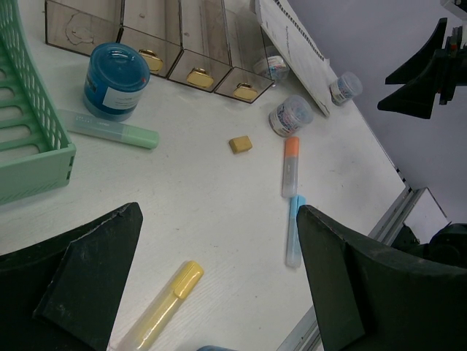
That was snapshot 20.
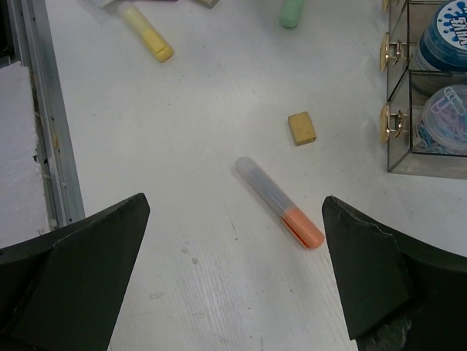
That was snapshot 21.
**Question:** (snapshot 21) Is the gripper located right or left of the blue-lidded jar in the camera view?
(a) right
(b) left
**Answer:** (b) left

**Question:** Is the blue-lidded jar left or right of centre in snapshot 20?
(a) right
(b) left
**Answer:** (b) left

